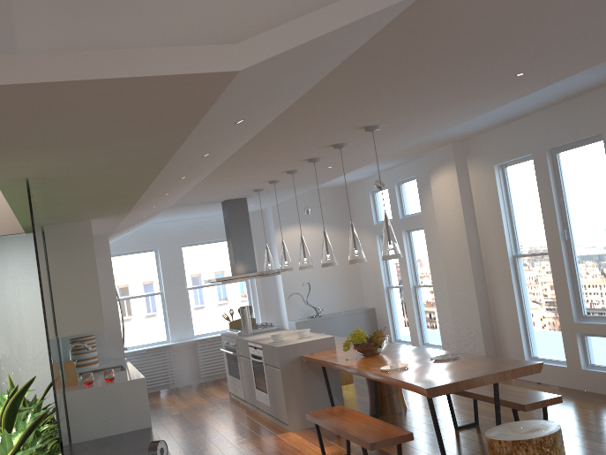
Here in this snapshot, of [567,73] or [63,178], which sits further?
[567,73]

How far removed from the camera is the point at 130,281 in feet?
40.2

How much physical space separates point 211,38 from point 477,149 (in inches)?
251

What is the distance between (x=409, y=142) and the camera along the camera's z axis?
6955mm

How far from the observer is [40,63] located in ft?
7.83

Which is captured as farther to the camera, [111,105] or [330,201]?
[330,201]

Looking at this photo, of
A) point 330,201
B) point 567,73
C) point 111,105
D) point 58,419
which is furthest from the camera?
point 330,201

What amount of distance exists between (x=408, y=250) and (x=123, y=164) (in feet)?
23.3

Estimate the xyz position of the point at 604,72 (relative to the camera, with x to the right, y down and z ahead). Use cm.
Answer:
(233, -119, 588)

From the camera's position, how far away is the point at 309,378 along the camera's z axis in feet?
25.5

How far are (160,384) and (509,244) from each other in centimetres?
612

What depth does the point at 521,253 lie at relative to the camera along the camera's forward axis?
27.1 feet

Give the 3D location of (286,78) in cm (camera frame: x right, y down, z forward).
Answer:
(-7, -63, 329)

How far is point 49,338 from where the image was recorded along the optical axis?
4301 millimetres

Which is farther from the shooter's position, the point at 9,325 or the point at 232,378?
the point at 232,378

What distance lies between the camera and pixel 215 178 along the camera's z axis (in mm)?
7510

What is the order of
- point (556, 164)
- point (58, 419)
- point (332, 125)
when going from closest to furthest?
1. point (58, 419)
2. point (332, 125)
3. point (556, 164)

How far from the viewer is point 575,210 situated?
284 inches

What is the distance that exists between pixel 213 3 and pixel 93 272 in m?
4.77

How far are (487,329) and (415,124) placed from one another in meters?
3.72

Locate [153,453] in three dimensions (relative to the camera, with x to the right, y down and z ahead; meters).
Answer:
(-0.66, 0.99, 3.51)

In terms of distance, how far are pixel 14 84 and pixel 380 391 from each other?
5984 mm

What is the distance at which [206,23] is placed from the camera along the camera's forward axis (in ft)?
8.79
